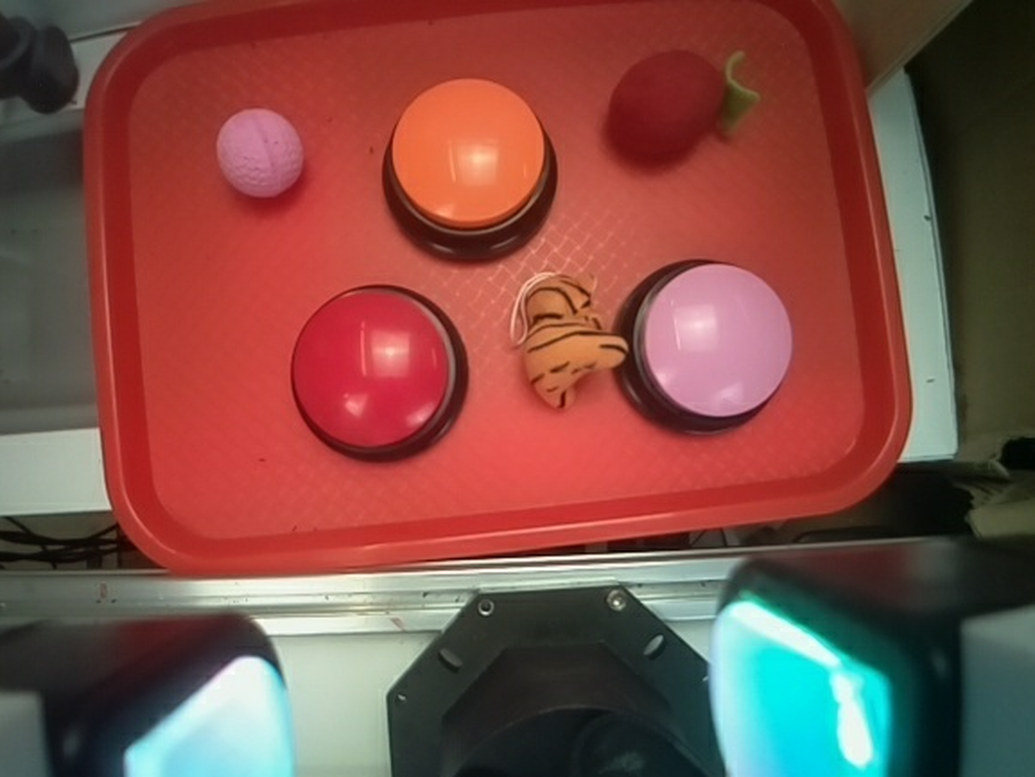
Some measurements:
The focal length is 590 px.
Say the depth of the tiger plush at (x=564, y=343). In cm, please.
27.0cm

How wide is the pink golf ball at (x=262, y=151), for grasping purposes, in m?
0.041m

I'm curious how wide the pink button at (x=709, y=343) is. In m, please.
0.073m

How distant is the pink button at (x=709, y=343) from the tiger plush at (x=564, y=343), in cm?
7.1cm

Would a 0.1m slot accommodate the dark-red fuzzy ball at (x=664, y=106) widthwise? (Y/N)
Y

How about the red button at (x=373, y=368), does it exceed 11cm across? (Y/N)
N

